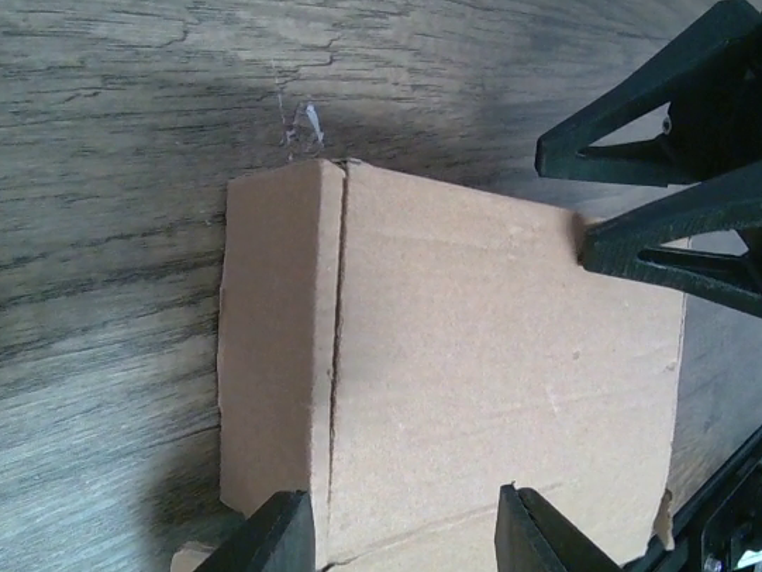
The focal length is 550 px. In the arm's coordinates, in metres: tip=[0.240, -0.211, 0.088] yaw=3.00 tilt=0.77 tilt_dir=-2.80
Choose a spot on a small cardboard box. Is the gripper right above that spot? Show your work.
Small cardboard box: pixel (423, 354)
Where the gripper would land: (288, 459)
Offset right in the picture: about 0.032 m
Offset up in the picture: about 0.022 m
Picture right, in the arm's axes = (cos(yaw), sin(yaw)) = (cos(3.00), sin(3.00)) = (-0.990, 0.141)
Picture up, in the arm's axes = (-sin(yaw), cos(yaw)) = (-0.141, -0.990)
Move = offset right * picture right + offset up * picture up = 0.032 * (-0.990, 0.141) + 0.022 * (-0.141, -0.990) = (-0.035, -0.017) m
Goal = tip + move = (0.240, -0.211) + (-0.035, -0.017) = (0.205, -0.228) m
Length of the move = sqrt((-0.035)^2 + (-0.017)^2) = 0.039 m
Lined up (within 0.02 m)? 0.039 >= 0.02, so no
